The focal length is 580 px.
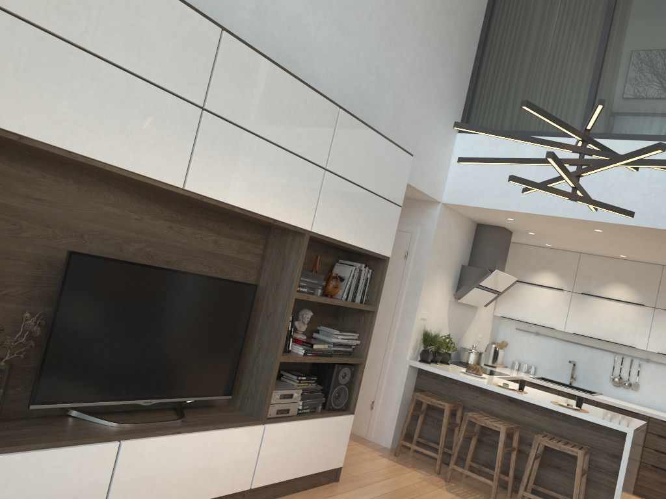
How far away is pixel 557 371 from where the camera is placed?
6.99 metres

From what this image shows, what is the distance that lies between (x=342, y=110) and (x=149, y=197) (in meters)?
1.31

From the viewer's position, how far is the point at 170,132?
2570 millimetres

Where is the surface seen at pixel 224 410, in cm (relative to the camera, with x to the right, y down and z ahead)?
(-65, 97, 345)

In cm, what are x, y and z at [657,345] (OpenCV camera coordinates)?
(347, 103, 617)

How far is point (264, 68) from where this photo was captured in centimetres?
297

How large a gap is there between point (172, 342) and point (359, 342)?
65.1 inches

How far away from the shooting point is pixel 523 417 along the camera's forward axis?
16.5ft

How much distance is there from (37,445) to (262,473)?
1.50 meters

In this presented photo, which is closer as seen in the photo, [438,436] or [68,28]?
[68,28]

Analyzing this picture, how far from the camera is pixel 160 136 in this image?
2.53 metres

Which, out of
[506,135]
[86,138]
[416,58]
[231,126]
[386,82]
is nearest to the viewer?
[86,138]

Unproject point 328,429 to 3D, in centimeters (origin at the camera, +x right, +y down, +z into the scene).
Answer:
(-3, 125, 398)

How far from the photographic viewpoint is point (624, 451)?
437cm

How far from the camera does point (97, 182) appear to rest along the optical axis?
2.69 metres

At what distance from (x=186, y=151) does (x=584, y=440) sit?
3987mm

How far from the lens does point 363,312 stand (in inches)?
170

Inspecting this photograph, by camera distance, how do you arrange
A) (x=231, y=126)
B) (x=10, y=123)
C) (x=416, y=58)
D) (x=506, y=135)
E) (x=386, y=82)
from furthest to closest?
1. (x=416, y=58)
2. (x=386, y=82)
3. (x=231, y=126)
4. (x=506, y=135)
5. (x=10, y=123)

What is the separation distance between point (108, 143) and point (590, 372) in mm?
6225

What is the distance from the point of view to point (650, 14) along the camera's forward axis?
4.85 metres

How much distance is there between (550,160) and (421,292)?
140 inches

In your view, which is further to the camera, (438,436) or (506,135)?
(438,436)

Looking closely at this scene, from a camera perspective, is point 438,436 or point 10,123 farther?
point 438,436
